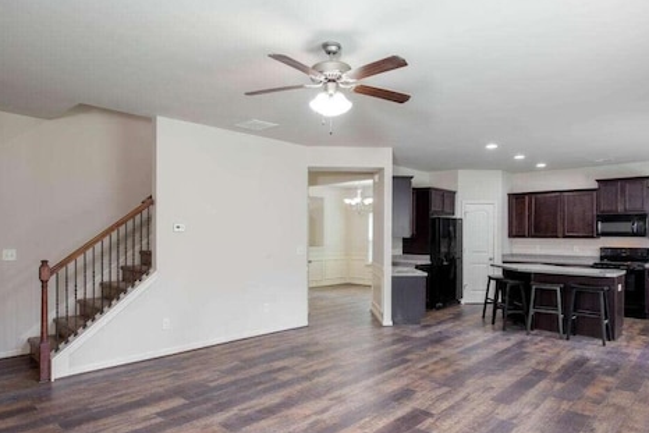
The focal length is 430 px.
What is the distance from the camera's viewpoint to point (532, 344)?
512 cm

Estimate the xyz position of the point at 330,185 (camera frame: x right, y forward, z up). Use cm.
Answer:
(16, 1086, 75)

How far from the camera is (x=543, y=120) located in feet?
15.8

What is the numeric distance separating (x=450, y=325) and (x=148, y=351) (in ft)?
13.5

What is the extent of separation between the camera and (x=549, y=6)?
2477 millimetres

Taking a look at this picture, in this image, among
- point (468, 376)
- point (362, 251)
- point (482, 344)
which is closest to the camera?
point (468, 376)

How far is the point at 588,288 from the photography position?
5243mm

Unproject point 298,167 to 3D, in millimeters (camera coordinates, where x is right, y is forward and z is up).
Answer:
(-363, 6149, 679)

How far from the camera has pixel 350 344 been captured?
16.7 feet

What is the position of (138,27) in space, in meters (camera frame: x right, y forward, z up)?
(-1.17, 2.79, 1.18)

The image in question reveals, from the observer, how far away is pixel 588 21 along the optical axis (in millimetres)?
2646

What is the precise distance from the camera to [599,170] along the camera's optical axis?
25.3ft

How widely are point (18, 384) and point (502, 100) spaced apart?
517 centimetres

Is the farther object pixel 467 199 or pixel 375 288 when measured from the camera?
pixel 467 199

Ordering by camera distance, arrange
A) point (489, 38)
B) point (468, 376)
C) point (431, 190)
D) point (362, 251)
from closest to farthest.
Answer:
point (489, 38), point (468, 376), point (431, 190), point (362, 251)

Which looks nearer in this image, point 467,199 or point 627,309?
point 627,309

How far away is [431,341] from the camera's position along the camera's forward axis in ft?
17.2

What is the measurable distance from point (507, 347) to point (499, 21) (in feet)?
12.3

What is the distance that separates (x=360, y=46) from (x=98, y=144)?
384 cm

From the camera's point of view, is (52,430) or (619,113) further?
(619,113)

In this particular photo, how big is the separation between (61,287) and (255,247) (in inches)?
91.7

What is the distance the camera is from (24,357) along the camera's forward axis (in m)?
4.66

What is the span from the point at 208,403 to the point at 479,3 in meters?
3.36
